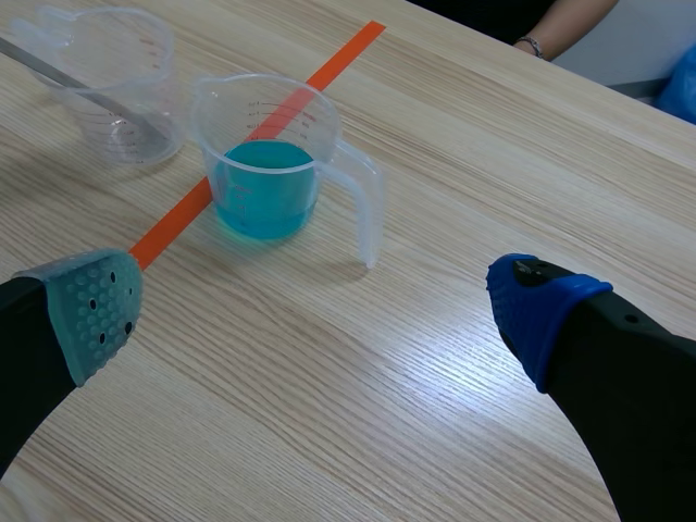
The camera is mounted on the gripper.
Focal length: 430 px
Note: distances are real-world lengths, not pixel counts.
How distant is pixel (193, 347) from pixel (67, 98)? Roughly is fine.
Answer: 7 inches
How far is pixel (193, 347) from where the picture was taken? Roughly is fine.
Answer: 11 inches
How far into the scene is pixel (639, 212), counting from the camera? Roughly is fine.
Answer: 15 inches
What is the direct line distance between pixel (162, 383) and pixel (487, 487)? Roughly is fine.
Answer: 8 inches
